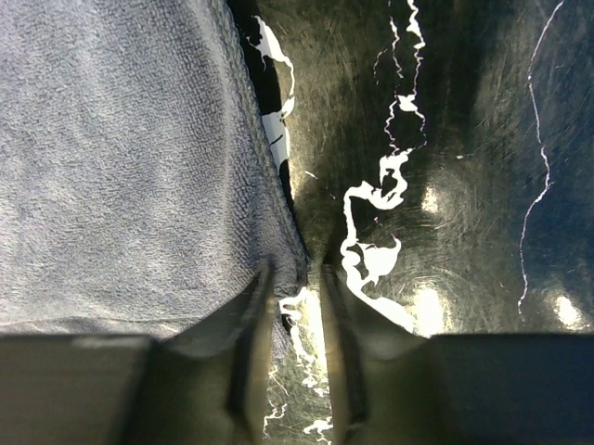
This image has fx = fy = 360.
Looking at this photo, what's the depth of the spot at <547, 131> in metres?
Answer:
0.105
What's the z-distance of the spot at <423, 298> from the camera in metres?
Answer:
0.148
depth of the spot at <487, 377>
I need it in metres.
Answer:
0.031
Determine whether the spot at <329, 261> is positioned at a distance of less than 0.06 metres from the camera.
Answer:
No.
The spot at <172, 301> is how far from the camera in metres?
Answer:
0.165
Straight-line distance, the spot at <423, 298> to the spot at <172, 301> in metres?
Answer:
0.110
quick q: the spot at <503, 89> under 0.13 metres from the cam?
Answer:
Yes.
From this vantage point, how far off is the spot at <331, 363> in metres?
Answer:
0.109
